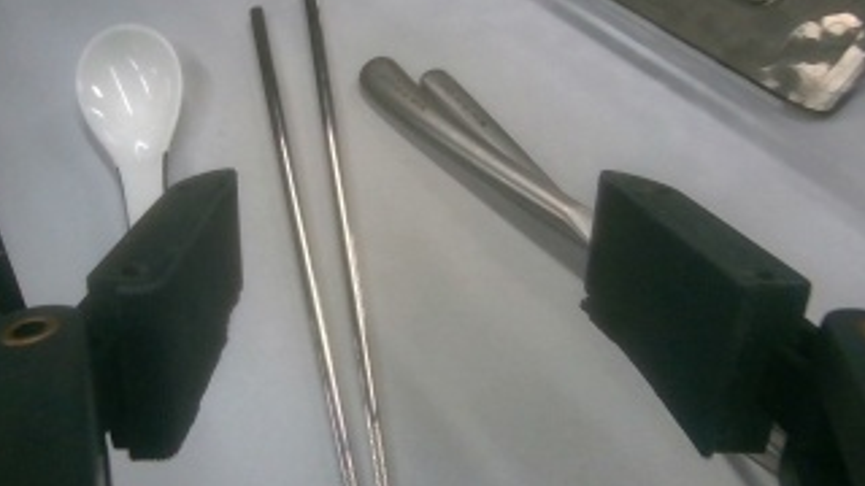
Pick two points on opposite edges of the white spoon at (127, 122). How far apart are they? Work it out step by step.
True size: about 3.4 cm
Edges: (96, 136), (180, 100)
Size in pixels = sqrt((180 - 96)^2 + (136 - 100)^2) = 91 px
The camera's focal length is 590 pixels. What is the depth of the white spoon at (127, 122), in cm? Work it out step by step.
Depth = focal length * true size / size in pixels = 590 * 3.4 / 91 = 22.0 cm
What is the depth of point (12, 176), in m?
0.232
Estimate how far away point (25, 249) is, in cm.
21.0
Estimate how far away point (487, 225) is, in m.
0.200
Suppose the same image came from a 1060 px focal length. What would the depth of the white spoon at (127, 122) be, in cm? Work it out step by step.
Depth = focal length * true size / size in pixels = 1060 * 3.4 / 91 = 39.6 cm
